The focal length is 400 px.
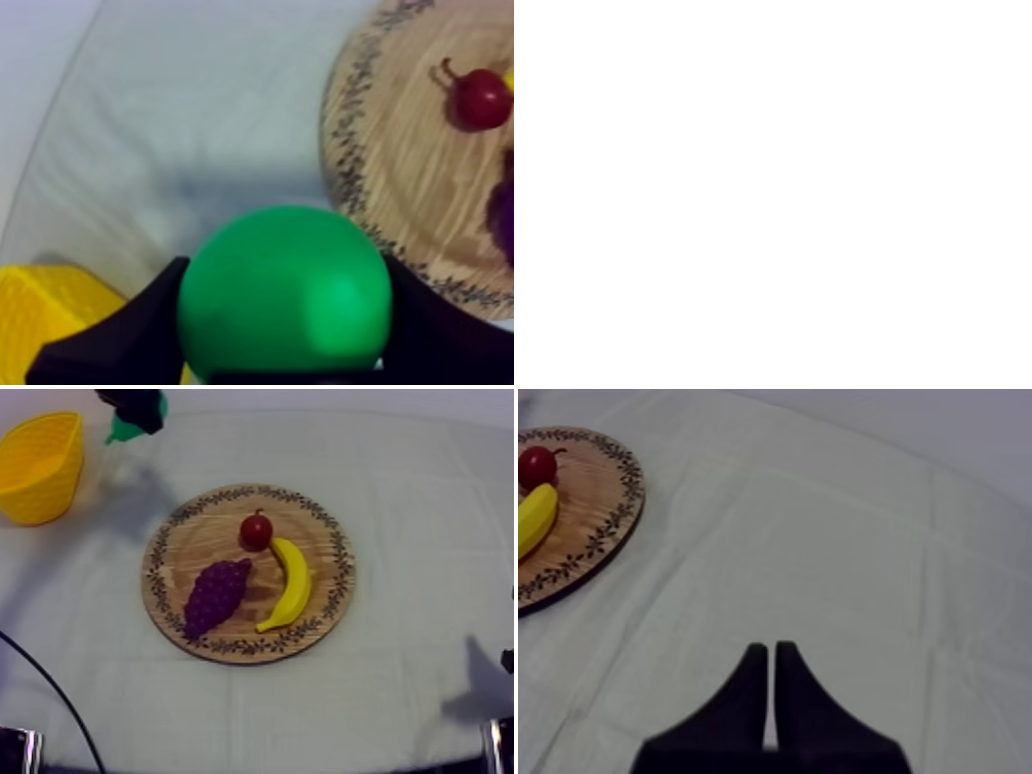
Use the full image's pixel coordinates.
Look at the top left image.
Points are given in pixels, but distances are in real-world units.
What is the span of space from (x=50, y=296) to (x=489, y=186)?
399 mm

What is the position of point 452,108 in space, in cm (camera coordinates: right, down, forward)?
(16.9, -7.4, 31.1)

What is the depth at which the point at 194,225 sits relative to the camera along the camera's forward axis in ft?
1.245

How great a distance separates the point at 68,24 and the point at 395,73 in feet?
1.116

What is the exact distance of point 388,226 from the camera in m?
0.329

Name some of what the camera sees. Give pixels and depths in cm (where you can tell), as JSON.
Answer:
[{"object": "green pear", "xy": [287, 293]}, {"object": "basket", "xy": [29, 321], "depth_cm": 39.6}]

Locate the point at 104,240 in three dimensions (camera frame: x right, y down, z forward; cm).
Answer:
(-16.7, 5.2, 40.8)

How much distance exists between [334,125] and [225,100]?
10.4 cm

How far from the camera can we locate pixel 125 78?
0.379 metres

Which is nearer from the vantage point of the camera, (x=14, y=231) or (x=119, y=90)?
(x=119, y=90)

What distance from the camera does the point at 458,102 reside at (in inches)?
11.10

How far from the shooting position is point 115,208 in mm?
399

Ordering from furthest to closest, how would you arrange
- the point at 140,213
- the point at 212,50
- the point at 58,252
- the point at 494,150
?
the point at 58,252
the point at 140,213
the point at 212,50
the point at 494,150

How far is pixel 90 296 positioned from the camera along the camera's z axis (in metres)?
0.347

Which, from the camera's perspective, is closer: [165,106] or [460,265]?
[460,265]

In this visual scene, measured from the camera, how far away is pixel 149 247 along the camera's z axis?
39.4cm

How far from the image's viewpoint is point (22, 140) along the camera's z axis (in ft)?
1.344

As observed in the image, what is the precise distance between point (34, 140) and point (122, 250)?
17.5 centimetres
